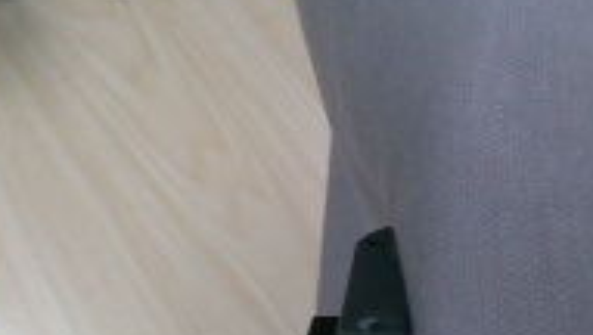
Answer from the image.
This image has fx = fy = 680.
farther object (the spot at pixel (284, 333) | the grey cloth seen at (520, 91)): spot at pixel (284, 333)
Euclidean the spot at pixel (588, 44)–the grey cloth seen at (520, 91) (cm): 1.0
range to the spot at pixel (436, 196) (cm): 7.8
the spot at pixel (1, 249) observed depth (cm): 36.2
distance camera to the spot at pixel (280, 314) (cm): 32.6
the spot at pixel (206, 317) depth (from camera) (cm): 33.0
